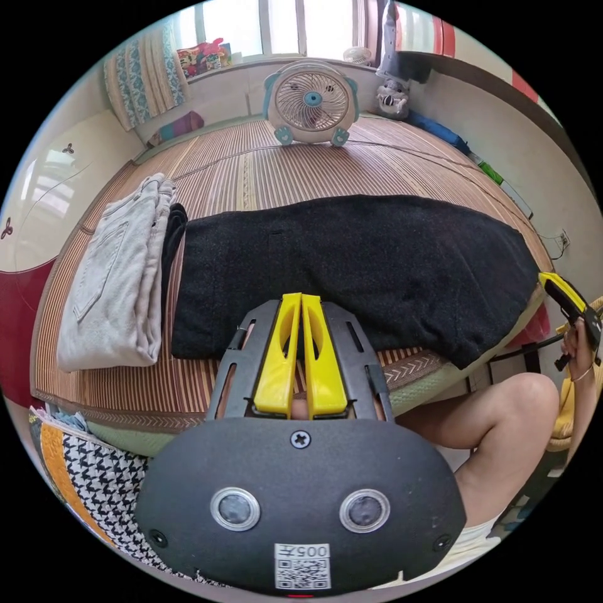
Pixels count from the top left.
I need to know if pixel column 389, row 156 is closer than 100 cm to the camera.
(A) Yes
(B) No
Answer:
A
